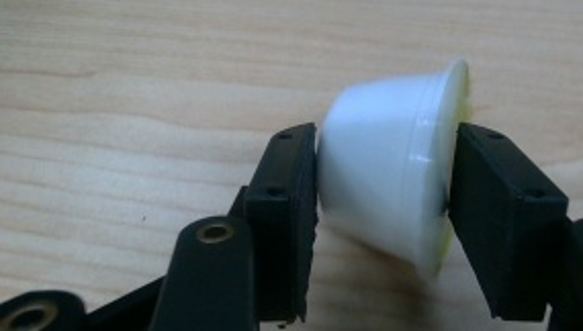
From the small white capsule cup near (x=389, y=166), how far is the wooden table near (x=215, y=21), in inches?
=> 4.5 inches
the depth at the small white capsule cup near (x=389, y=166), in inches?
=> 3.4 inches
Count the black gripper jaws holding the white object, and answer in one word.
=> Two
checking depth order, the wooden table near (x=215, y=21) or pixel (x=164, y=186) nearer the camera?
=> Pixel (x=164, y=186)
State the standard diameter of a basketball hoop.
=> 18 inches (about 46 cm)
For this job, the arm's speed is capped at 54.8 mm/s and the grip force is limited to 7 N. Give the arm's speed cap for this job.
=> The arm's speed is capped at 54.8 mm/s.
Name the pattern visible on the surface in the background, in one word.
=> Woodgrain
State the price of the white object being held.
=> I can't tell its price from the photo.
Pixel (x=209, y=127) is how far from the camera, in inches?
=> 5.8 inches
